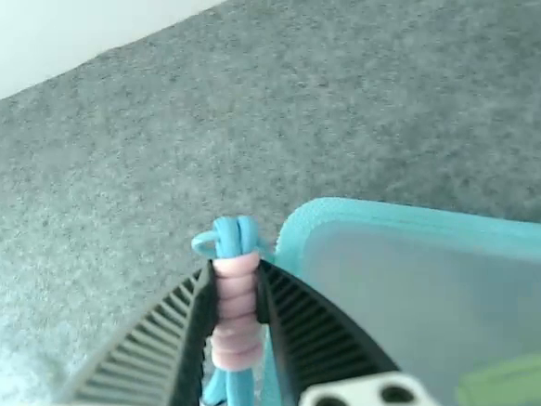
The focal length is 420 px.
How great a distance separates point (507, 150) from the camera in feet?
0.67

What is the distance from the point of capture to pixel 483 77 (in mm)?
219

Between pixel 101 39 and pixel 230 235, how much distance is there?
25.5cm

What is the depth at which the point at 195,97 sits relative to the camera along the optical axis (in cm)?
26.6

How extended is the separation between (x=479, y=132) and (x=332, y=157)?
7.2 centimetres

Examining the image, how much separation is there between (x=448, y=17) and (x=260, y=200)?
0.476 ft

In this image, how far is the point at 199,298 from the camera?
0.11 meters

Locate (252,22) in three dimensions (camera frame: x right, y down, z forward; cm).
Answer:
(-1.1, -11.6, 27.2)

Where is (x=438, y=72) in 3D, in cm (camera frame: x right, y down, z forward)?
(8.9, -7.0, 22.7)

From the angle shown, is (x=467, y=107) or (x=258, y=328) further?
(x=467, y=107)

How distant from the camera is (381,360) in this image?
86 millimetres

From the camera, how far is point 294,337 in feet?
0.31

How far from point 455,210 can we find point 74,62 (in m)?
0.29

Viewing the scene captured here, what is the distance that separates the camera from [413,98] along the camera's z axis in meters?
0.23

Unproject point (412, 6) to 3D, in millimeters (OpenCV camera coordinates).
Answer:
(81, -113, 244)

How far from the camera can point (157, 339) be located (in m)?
0.09

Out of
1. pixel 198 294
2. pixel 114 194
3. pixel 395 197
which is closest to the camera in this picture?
pixel 198 294

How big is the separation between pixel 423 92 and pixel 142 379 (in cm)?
20.2

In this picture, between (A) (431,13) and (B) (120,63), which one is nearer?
(A) (431,13)

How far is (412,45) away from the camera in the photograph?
0.24m

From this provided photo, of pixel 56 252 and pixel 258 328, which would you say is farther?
pixel 56 252

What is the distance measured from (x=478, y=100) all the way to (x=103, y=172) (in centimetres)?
22.0

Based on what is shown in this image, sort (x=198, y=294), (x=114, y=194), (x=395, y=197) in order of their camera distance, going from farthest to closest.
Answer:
(x=114, y=194), (x=395, y=197), (x=198, y=294)
